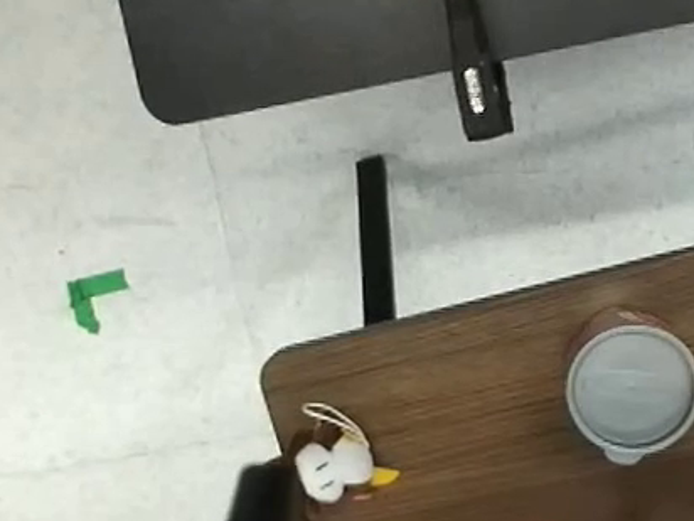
Check whether the distance from the camera to the spot at 27,483 is below 3.7 metres.
A. Yes B. No

A.

Check whether the distance from the camera to the brown-and-white plush toy near 325,471 is below 0.5 metres.
A. Yes B. No

B.

Check whether the distance from the camera to the spot at 383,452 is below 0.4 metres.
A. Yes B. No

B.

